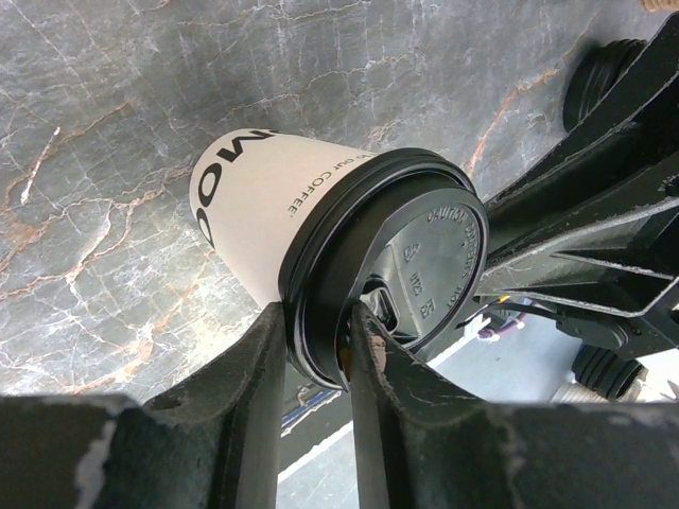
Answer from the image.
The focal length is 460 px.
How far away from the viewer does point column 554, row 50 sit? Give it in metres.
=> Around 0.362 m
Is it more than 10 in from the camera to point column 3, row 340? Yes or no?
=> No
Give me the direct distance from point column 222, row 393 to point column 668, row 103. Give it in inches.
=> Around 7.6 in
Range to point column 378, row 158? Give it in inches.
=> Around 5.6 in
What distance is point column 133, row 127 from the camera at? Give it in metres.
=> Around 0.188 m
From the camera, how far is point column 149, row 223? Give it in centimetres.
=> Around 21.0 cm
